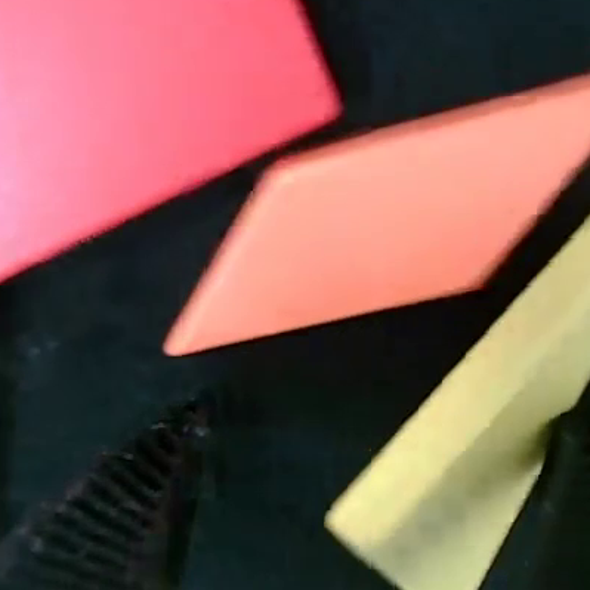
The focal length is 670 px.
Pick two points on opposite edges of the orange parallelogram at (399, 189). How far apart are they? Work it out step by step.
Real size ~ 2.8 cm
Endpoints: (383, 127), (428, 299)
Size in the image = sqrt((428 - 383)**2 + (299 - 127)**2) = 178 px
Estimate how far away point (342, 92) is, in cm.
9.5
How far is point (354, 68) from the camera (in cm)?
9.3
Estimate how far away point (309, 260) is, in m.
0.098
